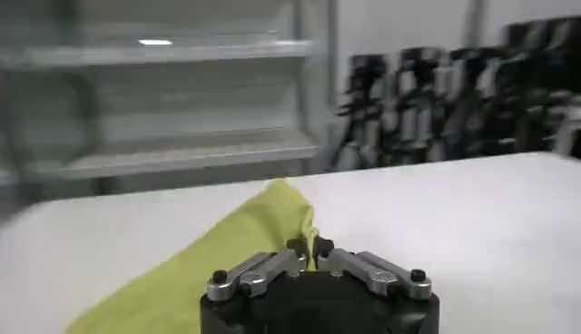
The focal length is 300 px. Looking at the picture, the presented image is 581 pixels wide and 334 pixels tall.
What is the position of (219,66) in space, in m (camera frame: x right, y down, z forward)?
(-0.318, -0.459, 1.318)

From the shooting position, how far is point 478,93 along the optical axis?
1.345 metres

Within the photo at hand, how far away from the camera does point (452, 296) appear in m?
0.309

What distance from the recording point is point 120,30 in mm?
1233

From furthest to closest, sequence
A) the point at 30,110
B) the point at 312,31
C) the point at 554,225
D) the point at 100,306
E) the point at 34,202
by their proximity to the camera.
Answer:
the point at 312,31, the point at 30,110, the point at 34,202, the point at 554,225, the point at 100,306

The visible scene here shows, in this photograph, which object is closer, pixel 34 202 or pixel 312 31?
pixel 34 202

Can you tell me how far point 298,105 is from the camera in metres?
1.408

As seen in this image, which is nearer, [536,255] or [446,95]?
[536,255]

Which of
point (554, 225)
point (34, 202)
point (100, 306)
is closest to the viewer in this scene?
point (100, 306)

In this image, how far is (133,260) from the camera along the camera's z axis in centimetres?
39.2

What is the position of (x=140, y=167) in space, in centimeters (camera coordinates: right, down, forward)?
(-51.1, -1.1, 101.0)

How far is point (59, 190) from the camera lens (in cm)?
99.2

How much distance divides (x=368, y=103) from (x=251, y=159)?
0.535 metres

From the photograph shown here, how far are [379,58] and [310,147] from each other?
42.4 cm

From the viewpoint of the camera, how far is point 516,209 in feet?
1.590

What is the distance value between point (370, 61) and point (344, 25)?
54.0 cm

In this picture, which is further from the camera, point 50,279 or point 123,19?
point 123,19

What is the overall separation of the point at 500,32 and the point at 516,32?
84 millimetres

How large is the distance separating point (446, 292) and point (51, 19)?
1515mm

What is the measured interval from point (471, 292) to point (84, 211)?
0.612m

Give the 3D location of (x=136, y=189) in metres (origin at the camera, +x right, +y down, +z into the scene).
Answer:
(-0.717, 0.085, 1.383)

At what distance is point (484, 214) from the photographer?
472mm

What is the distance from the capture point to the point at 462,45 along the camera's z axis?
1761 mm
